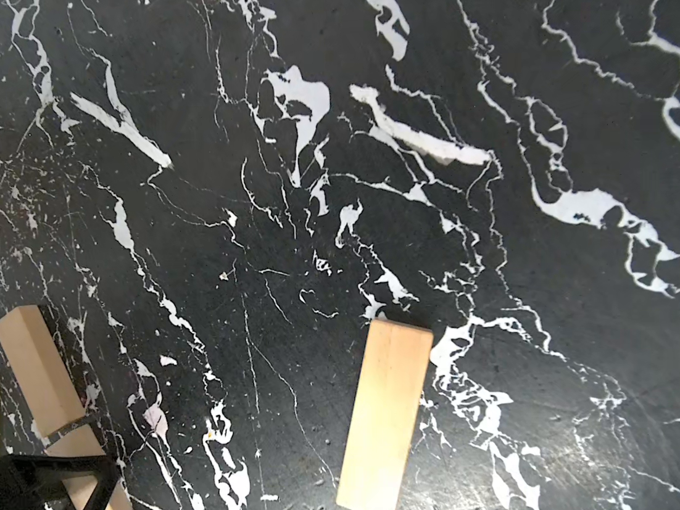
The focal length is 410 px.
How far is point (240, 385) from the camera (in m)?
0.235
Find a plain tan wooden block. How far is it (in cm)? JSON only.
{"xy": [395, 359], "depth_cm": 19.5}
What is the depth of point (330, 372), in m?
0.220
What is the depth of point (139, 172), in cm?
24.3
